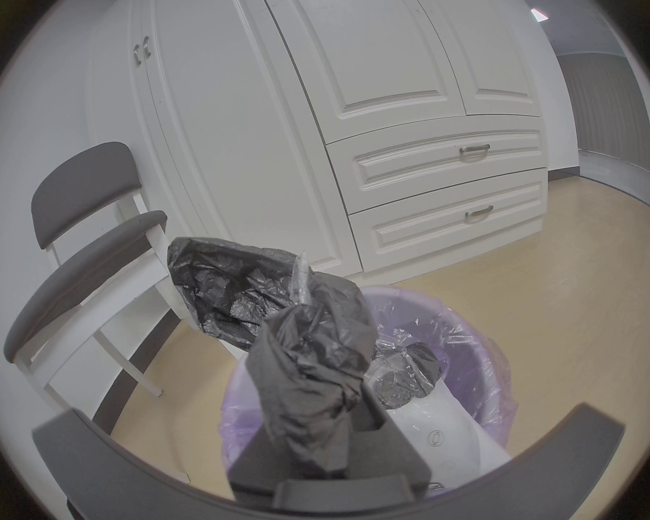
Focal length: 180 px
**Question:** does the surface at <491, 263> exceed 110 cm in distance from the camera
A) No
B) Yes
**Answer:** A)

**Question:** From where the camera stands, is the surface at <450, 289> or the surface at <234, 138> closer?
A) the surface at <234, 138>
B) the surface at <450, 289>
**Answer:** A)

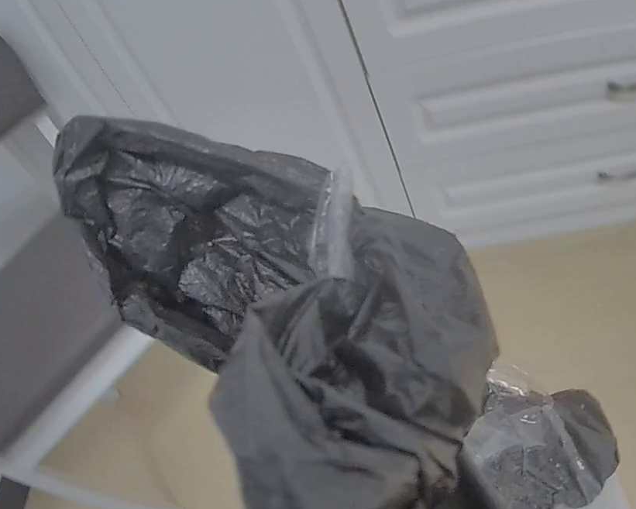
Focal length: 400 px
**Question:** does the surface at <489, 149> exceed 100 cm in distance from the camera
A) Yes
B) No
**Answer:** B)

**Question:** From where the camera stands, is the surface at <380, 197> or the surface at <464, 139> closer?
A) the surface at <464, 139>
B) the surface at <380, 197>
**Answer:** A)

